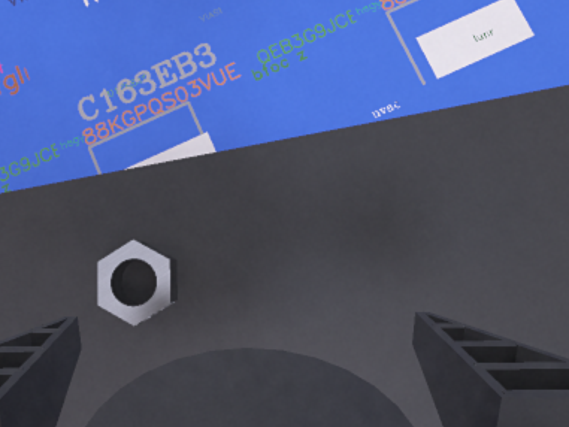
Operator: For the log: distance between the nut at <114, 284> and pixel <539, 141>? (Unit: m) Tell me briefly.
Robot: A straight line from the nut at <114, 284> to pixel <539, 141> would be 0.202 m long.
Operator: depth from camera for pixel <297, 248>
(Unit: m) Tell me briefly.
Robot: From the viewpoint of this photo, pixel <297, 248> is 0.244 m away.
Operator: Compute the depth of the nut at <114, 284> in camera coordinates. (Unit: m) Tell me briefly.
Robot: The distance between the lens and the nut at <114, 284> is 0.230 m.
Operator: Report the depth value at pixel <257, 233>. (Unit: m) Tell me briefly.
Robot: The distance between the lens and pixel <257, 233> is 0.244 m.
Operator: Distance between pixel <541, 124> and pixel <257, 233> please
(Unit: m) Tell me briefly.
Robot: In the real scene, pixel <541, 124> and pixel <257, 233> are separated by 0.138 m, point to point.
